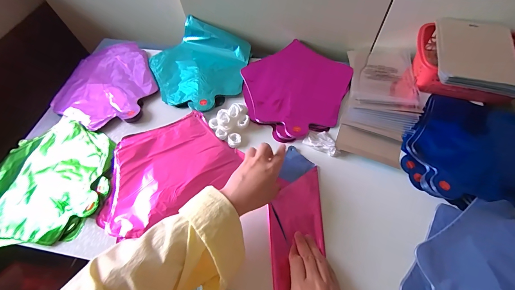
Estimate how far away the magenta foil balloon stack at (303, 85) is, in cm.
51.5
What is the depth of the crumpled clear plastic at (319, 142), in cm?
44.3
